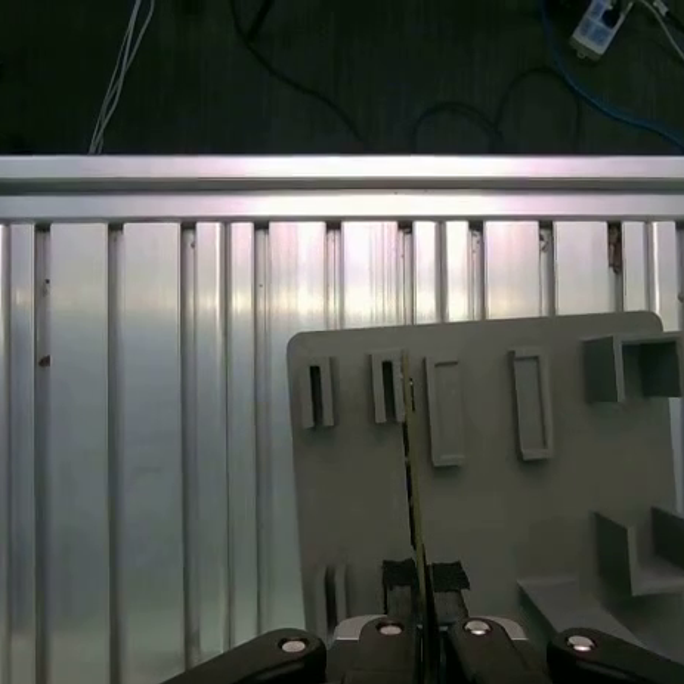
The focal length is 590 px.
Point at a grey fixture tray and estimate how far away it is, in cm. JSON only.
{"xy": [542, 451], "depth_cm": 30.5}
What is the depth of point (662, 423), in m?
0.320
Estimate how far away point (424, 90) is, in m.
1.166
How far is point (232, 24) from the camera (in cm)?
116.2
